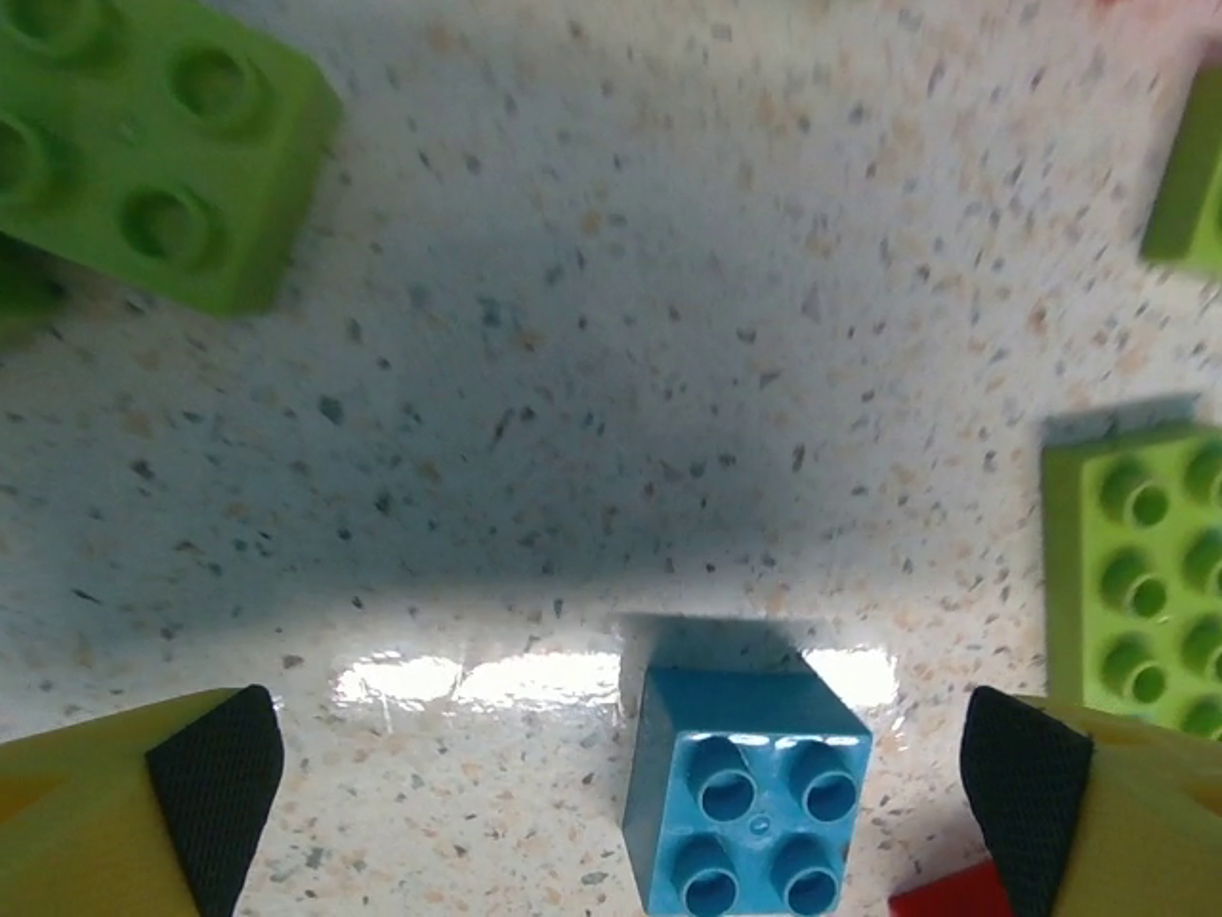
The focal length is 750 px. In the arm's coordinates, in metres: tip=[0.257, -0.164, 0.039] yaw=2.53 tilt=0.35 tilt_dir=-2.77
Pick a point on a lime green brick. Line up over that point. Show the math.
Lime green brick: at (167, 132)
Where the gripper would land: (586, 636)
Error right in the picture ≈ -0.049 m
Error up in the picture ≈ 0.072 m
Picture right, in the arm's axes = (cos(yaw), sin(yaw)) = (cos(2.53), sin(2.53)) = (-0.819, 0.574)
Picture up, in the arm's axes = (-sin(yaw), cos(yaw)) = (-0.574, -0.819)
Move = error right × picture right + error up × picture up = -0.049 × (-0.819, 0.574) + 0.072 × (-0.574, -0.819) = (-0.001, -0.087) m
New position = tip + move = (0.257, -0.164) + (-0.001, -0.087) = (0.256, -0.251) m
Distance to move = √((-0.001)² + (-0.087)²) = 0.087 m
Lined up to begin with (within 0.02 m)? 0.087 ≥ 0.02, so no
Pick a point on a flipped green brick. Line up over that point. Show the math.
Flipped green brick: at (1186, 218)
Where the gripper would land: (586, 636)
Error right in the picture ≈ 0.096 m
Error up in the picture ≈ 0.066 m
Picture right, in the arm's axes = (cos(yaw), sin(yaw)) = (cos(2.53), sin(2.53)) = (-0.819, 0.574)
Picture up, in the arm's axes = (-sin(yaw), cos(yaw)) = (-0.574, -0.819)
Move = error right × picture right + error up × picture up = 0.096 × (-0.819, 0.574) + 0.066 × (-0.574, -0.819) = (-0.117, 0.001) m
New position = tip + move = (0.257, -0.164) + (-0.117, 0.001) = (0.140, -0.163) m
Distance to move = √((-0.117)² + 0.001²) = 0.117 m
Lined up to begin with (within 0.02 m)? 0.117 ≥ 0.02, so no
